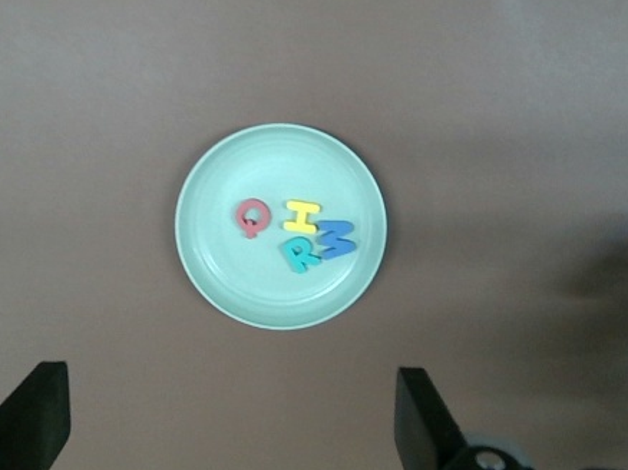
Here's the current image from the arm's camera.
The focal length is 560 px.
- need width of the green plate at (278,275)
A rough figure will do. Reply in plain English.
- Somewhere near 0.20m.
